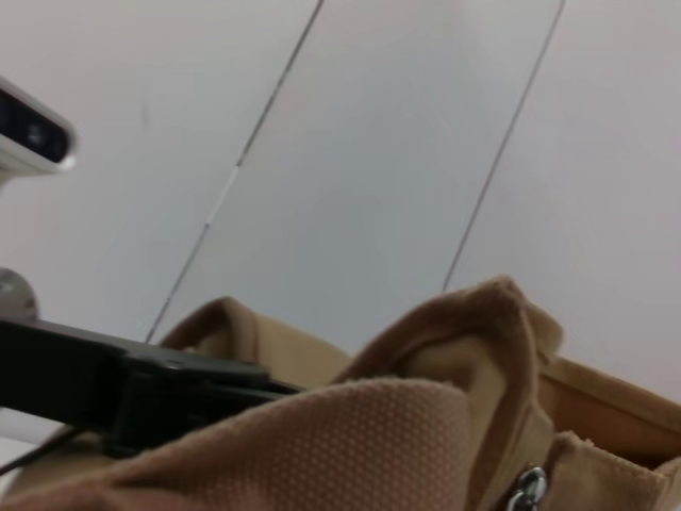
- Depth ordering question: the point at (436, 290) in front of the point at (233, 134) relative to the camera?
- yes
- Is the point at (88, 264) less than 60 cm away from where the picture was taken?
- no
- What depth does the camera see the point at (374, 178) at in centimeters? Answer in a sentence.
- From the viewpoint of this photo, the point at (374, 178) is 79.3 cm away.
- the camera and the point at (512, 46) more than 50 cm apart?
- yes
- What's the distance to the point at (209, 92) from the camera position in centimeters? Answer in a sentence.
- From where the picture was taken, the point at (209, 92) is about 87.4 cm away.
- The point at (663, 176) — depth in centimeters? Answer in a sentence.
- The point at (663, 176) sits 61.1 cm from the camera.
- Distance from the point at (374, 178) to the point at (233, 134) in centimeters? Answer in a sentence.
- The segment joining the point at (233, 134) and the point at (374, 178) has a length of 24.0 cm.
- Could you tell me how far apart the point at (663, 176) and the point at (209, 92) really are in centimeters? Answer in a sentence.
- The distance from the point at (663, 176) to the point at (209, 92) is 56.9 cm.
